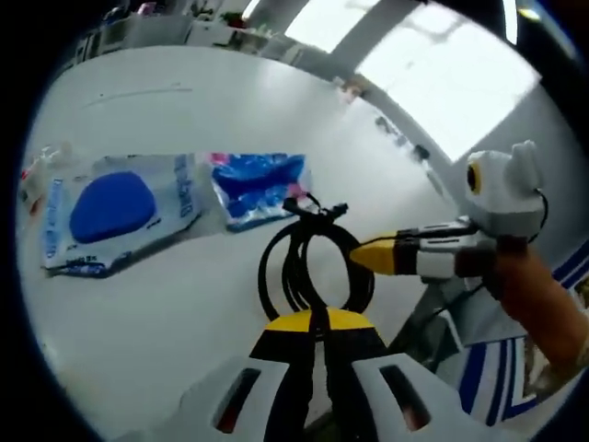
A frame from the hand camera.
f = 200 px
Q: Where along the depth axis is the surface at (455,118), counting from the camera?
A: 136.9 centimetres.
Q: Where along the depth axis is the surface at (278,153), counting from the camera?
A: 28.4 centimetres.
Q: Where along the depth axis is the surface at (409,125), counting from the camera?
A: 175.5 centimetres.
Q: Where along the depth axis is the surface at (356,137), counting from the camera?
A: 57.1 centimetres.
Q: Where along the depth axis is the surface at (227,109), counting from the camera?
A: 30.2 centimetres.
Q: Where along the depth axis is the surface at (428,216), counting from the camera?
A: 57.0 centimetres.
